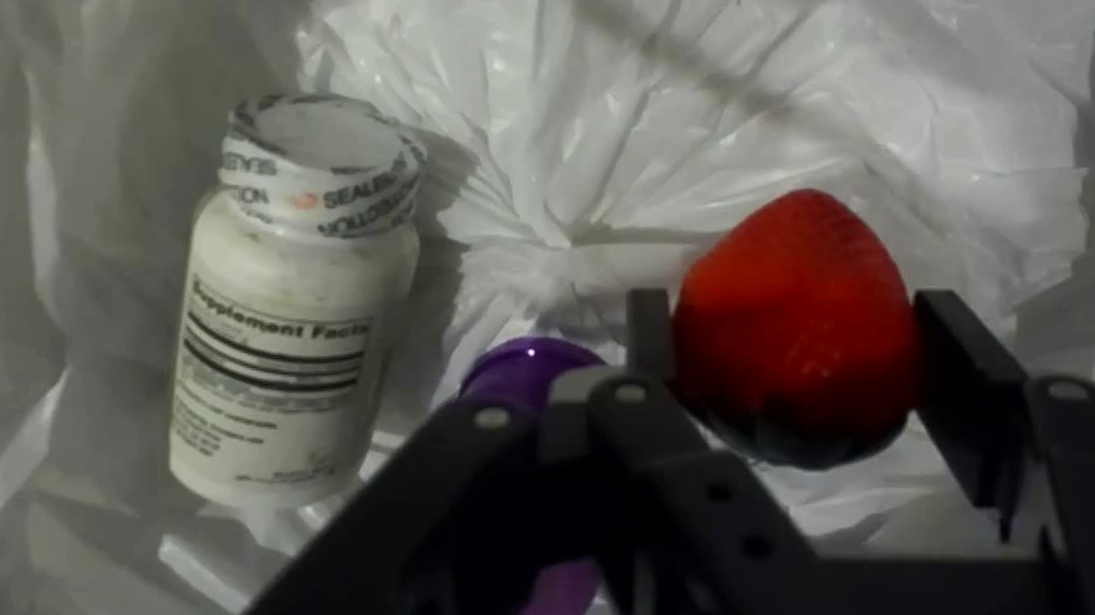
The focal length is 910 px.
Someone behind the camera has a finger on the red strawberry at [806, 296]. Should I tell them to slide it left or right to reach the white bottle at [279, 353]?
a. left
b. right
a
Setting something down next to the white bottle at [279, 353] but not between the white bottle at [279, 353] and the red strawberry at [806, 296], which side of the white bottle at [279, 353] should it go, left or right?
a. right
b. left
b
